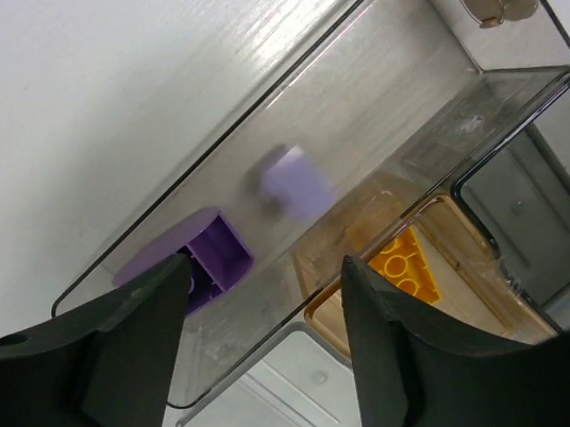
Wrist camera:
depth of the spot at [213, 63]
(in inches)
8.0 in
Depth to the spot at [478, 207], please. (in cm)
24.5 cm
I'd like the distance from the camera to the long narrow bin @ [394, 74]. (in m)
0.216 m
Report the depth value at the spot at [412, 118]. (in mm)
225 mm
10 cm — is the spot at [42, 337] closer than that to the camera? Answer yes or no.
yes
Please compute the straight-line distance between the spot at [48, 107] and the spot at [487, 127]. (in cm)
20.2 cm
